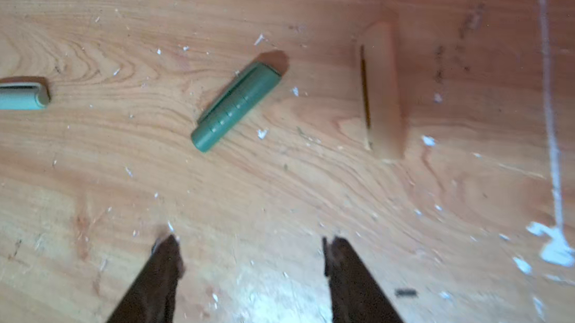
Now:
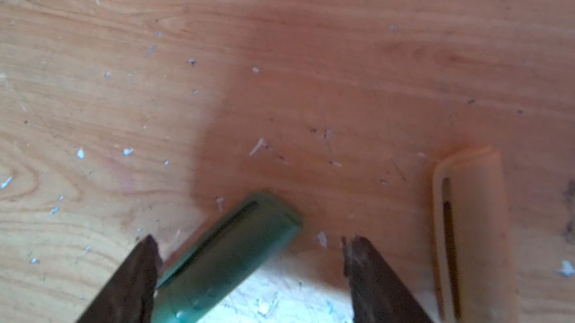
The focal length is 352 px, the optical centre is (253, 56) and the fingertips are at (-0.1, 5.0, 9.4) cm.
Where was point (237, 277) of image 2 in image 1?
[245, 108]
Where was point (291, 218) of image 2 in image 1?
[276, 73]
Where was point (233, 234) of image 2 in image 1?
[244, 84]
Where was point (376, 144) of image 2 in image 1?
[327, 33]
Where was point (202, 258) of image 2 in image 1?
[226, 100]
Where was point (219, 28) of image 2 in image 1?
out of view
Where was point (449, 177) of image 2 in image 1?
[363, 44]
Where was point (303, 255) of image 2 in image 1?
[284, 101]
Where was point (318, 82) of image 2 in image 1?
out of view
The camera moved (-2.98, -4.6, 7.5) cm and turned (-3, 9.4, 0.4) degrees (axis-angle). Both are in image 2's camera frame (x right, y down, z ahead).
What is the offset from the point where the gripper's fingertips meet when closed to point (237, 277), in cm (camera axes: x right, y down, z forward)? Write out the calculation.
Same point in image 1: (245, 108)
Lens distortion: small
Corrected for the turn = (245, 108) rotated by (3, -9.4, -0.4) degrees = (187, 90)
Disparity in y = 90 − 277 = -187 px
Pixels from centre = 90 − 56 = 34 px
Depth = (focal length × move down − pixels from centre × move ahead) / disparity = (352 × (-4.6) − 34 × 7.5) / (-187) = (-1619.2 − 255) / (-187) = -1874.2 / (-187) = 10.0 cm
Right of the camera ≈ -0.5 cm
Down from the camera ≈ 5.9 cm
Offset = (right, down, depth) − fingertips = (-0.5, 5.9, 10.0) − (-0.1, 5.0, 9.4) = (-0.4, 0.9, 0.6) cm
Would the fingertips close on that exact spot? maybe
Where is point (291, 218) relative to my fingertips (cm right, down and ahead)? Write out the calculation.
Same point in image 1: (276, 73)
Lens distortion: small
Corrected for the turn = (276, 73) rotated by (3, -9.4, -0.4) degrees = (218, 55)
Disparity in y = 55 − 218 = -163 px
Pixels from centre = 55 − 56 = -1 px
Depth = (focal length × move down − pixels from centre × move ahead) / disparity = (352 × (-4.6) − (-1) × 7.5) / (-163) = (-1619.2 − (-7.5)) / (-163) = -1611.7 / (-163) = 9.9 cm
Right of the camera ≈ 1.1 cm
Down from the camera ≈ 4.3 cm
Offset = (right, down, depth) − fingertips = (1.1, 4.3, 9.9) − (-0.1, 5.0, 9.4) = (1.2, -0.7, 0.5) cm
Would the fingertips close on that exact spot? maybe
